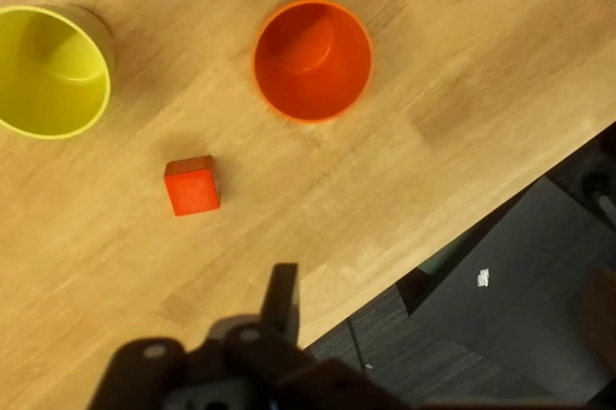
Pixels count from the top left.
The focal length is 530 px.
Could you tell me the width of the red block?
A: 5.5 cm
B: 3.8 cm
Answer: B
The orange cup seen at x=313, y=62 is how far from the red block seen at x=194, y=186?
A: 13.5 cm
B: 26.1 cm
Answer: A
